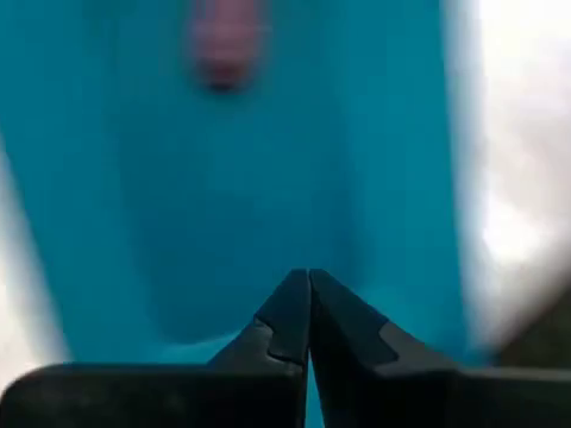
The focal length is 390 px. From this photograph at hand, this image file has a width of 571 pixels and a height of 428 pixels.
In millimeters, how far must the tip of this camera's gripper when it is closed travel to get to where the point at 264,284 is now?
72

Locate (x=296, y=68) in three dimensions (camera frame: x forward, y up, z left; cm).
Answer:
(16.3, 6.2, -0.5)

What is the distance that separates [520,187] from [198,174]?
0.541ft

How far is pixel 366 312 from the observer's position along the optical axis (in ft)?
0.254

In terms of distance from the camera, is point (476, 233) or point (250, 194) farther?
point (476, 233)

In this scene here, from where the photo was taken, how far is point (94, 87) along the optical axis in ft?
0.483

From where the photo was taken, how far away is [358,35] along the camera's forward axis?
16.6cm

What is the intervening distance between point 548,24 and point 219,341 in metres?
0.218

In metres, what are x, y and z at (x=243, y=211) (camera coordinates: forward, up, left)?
(0.170, 0.001, 0.019)

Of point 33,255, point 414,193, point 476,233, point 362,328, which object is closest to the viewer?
point 362,328

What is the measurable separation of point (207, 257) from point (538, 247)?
17.9 cm

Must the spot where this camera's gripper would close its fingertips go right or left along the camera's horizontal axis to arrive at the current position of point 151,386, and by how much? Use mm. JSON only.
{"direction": "left", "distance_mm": 19}

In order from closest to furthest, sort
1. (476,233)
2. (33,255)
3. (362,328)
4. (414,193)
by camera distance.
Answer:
1. (362,328)
2. (33,255)
3. (414,193)
4. (476,233)

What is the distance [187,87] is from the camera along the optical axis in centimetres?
15.5

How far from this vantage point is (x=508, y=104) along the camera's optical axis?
0.630ft

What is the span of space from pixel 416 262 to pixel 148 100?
143 millimetres

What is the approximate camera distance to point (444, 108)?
7.04 inches

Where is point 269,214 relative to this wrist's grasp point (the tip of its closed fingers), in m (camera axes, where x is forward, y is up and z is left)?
(0.063, 0.019, 0.014)

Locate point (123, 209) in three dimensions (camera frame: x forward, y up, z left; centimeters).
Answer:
(15.9, 0.2, 6.8)

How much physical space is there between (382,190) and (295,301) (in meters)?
0.112

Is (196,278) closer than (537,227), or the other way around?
(196,278)

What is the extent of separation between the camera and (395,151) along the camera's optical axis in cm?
17.8

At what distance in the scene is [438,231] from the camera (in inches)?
7.42

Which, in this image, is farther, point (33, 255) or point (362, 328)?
point (33, 255)

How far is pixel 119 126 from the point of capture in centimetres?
15.2

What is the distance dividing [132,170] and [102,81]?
36 mm

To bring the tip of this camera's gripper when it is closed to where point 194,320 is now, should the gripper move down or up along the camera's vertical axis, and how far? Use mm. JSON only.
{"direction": "down", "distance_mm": 29}
